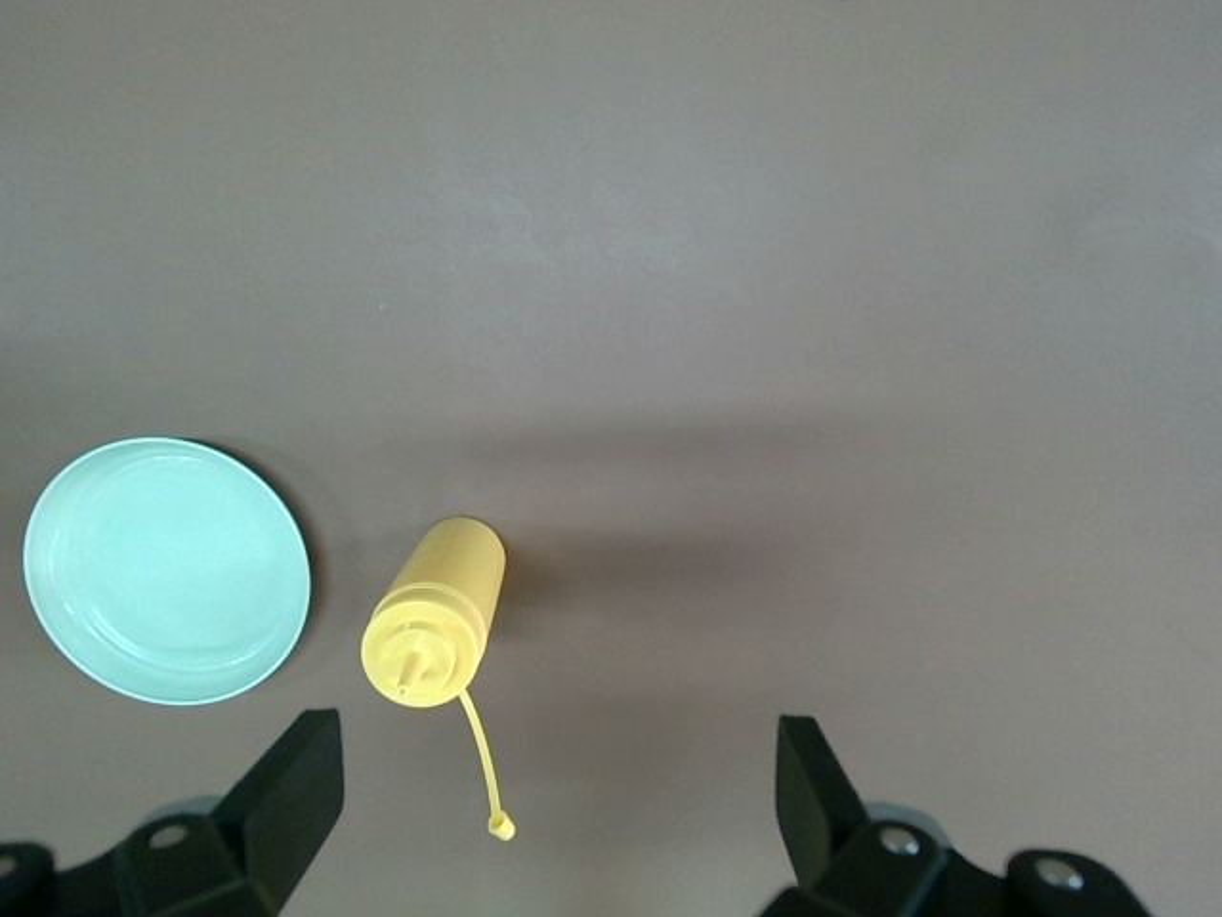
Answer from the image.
Without touching the camera, which way should the blue plate at (167,564) be moved sideways so that it's centred horizontally in the frame?

Right.

To get to the blue plate at (167,564) in this view, which way must the yellow squeeze bottle slide, left or right?

Left.

Can you confirm whether the blue plate at (167,564) is narrower than 10 inches?

Yep.

